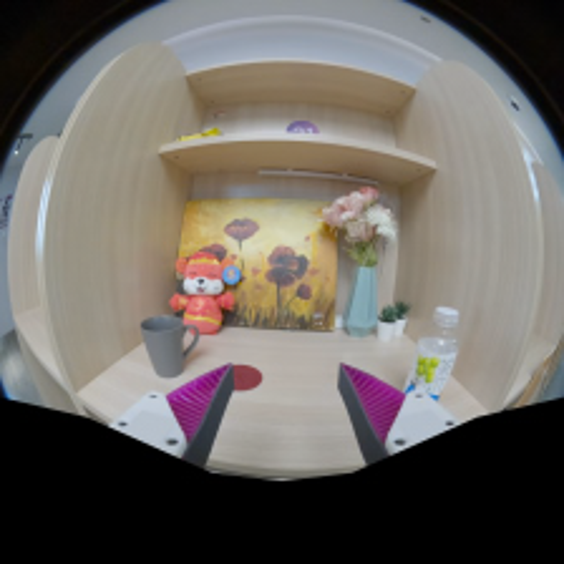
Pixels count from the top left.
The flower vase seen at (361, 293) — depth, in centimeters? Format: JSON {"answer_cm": 58}
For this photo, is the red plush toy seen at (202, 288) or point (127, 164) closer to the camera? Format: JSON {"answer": "point (127, 164)"}
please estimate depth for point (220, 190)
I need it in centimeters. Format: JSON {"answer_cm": 69}
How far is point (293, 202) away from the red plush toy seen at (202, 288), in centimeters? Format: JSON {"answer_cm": 37}
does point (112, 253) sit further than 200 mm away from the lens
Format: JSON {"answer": true}
